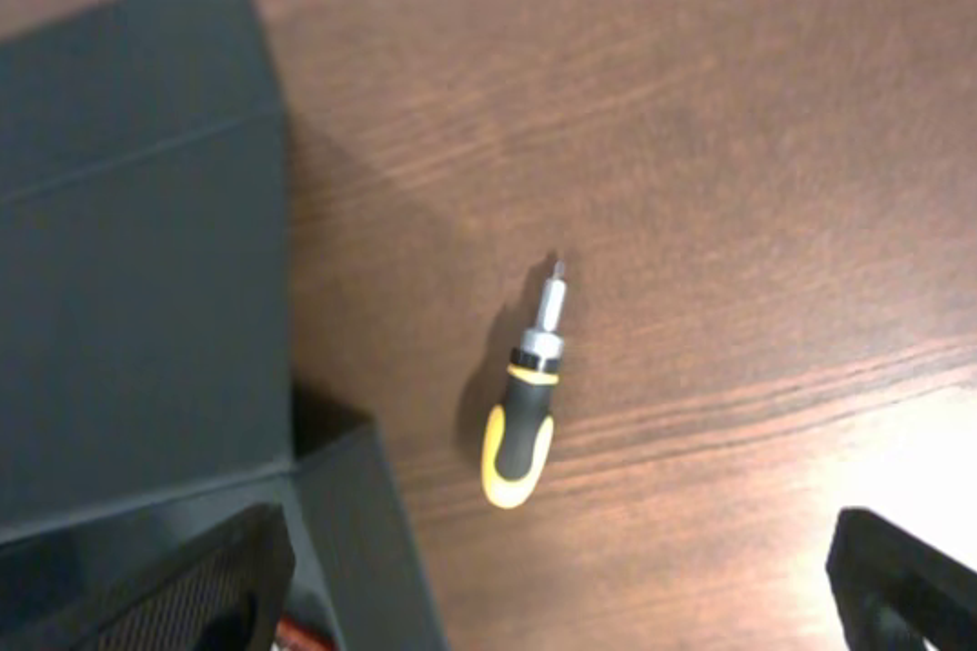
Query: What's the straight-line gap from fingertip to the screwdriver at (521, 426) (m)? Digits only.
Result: 0.175
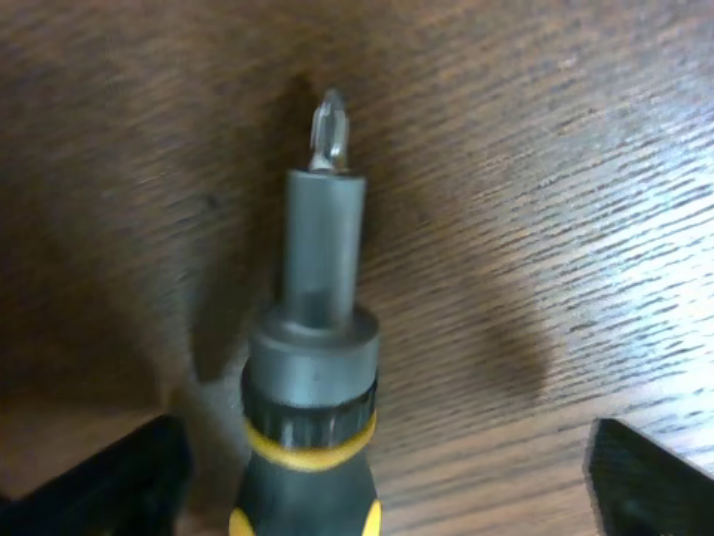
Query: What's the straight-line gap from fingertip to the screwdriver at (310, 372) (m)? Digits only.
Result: 0.029
